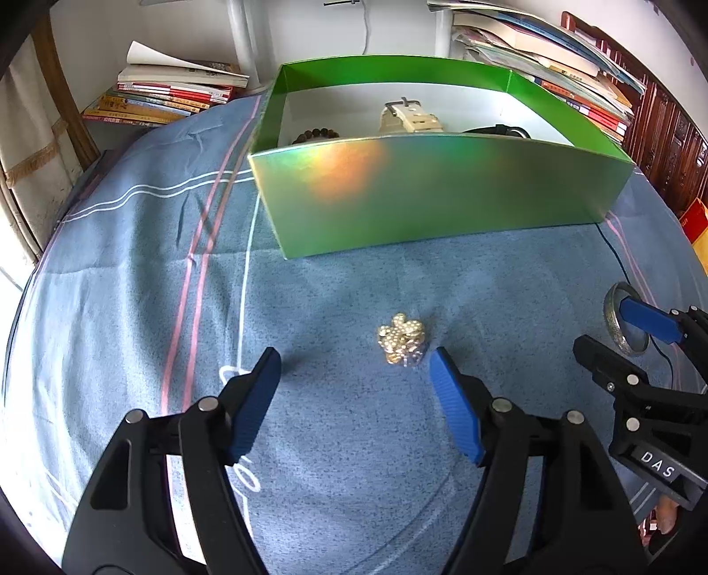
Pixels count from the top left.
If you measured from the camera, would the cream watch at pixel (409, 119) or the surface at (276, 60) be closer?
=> cream watch at pixel (409, 119)
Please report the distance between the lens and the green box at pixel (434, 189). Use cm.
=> 12.6
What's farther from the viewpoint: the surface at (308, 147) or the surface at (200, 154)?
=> surface at (200, 154)
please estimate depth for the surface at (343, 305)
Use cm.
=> 14.1
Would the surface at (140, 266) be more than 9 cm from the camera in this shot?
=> Yes
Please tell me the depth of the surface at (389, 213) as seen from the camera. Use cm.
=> 13.7
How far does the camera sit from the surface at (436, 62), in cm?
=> 21.3
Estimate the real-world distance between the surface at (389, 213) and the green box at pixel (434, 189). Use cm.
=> 2.6
